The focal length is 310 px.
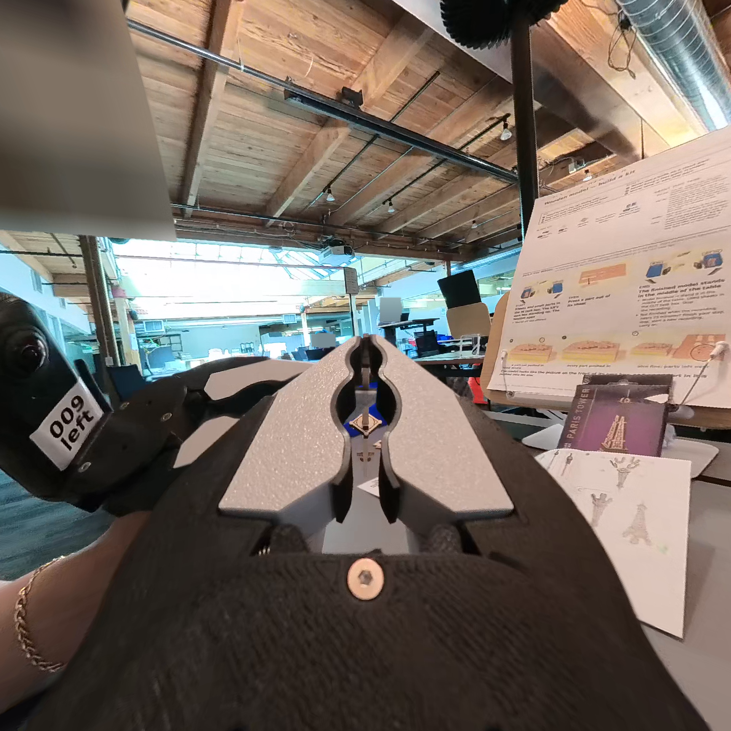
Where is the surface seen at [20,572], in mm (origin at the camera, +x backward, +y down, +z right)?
(-1548, 1044, -1740)

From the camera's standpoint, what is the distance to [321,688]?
39 mm

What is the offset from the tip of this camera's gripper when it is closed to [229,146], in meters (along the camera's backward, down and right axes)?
(-3.467, -2.576, -1.602)

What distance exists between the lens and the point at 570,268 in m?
0.521

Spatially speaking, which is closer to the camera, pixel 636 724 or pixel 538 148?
pixel 636 724

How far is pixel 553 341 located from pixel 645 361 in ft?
0.399

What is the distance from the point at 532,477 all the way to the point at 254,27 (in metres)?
3.589

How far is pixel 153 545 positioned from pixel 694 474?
1.887 ft

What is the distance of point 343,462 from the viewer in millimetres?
74

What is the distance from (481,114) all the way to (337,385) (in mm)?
4347

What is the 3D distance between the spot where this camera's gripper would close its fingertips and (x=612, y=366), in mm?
434

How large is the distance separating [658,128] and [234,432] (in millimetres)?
5205

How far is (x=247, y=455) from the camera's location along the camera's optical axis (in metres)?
0.075

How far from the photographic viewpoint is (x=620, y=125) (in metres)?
3.008

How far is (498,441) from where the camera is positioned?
0.261ft

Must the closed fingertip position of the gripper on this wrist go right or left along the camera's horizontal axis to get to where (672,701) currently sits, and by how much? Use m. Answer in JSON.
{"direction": "right", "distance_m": 0.041}

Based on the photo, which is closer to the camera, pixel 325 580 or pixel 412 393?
pixel 325 580

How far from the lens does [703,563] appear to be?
25.7 cm

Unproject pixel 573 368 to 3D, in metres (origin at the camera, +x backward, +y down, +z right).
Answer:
(-0.458, 0.005, 0.311)

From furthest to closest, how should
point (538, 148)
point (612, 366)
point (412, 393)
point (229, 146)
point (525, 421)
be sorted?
point (538, 148) → point (229, 146) → point (525, 421) → point (612, 366) → point (412, 393)

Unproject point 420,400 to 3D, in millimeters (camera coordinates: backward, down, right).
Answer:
(-93, 11, 17)

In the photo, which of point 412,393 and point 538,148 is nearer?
point 412,393

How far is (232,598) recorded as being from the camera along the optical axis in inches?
1.86

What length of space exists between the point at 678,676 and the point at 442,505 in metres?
0.254

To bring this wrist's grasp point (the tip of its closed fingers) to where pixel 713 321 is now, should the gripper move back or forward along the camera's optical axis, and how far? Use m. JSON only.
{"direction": "forward", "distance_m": 0.211}

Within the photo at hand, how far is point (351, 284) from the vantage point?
3.886m

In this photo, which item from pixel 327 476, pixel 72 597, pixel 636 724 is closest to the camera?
pixel 636 724
